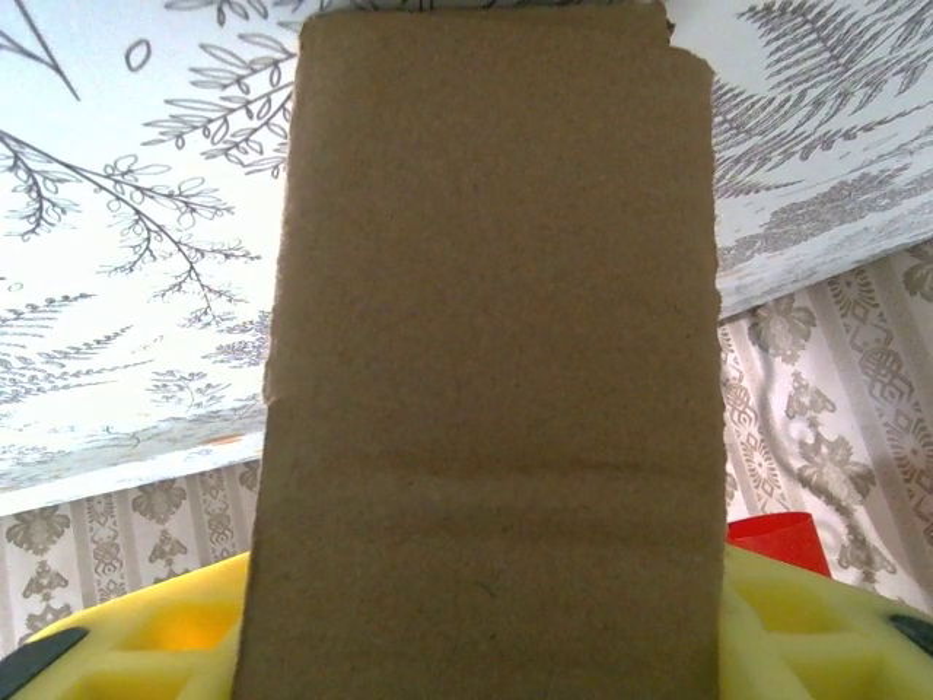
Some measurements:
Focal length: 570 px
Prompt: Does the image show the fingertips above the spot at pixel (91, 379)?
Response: no

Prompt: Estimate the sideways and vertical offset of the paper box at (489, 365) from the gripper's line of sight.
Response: right by 0.0 cm / up by 4.3 cm

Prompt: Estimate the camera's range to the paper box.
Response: 6.4 cm

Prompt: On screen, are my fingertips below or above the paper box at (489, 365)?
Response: below

